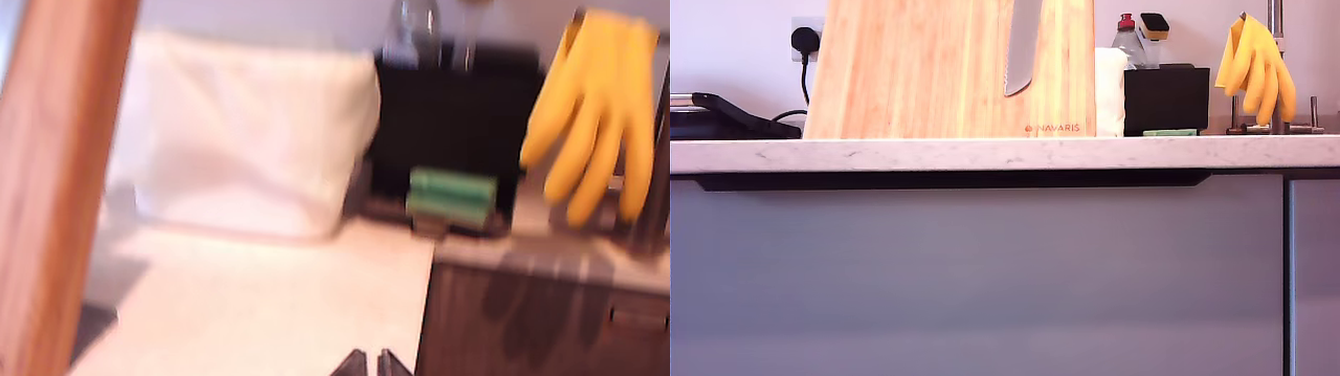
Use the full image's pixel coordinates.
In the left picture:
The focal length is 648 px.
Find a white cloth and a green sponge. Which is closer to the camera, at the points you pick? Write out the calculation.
White cloth: pixel (244, 137), depth ≈ 59.2 cm
Green sponge: pixel (451, 193), depth ≈ 73.3 cm
Compare the depths: 59.2 < 73.3
Closer: white cloth
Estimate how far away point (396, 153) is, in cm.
74.7
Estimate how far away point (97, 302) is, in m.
0.468
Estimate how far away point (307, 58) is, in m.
0.591
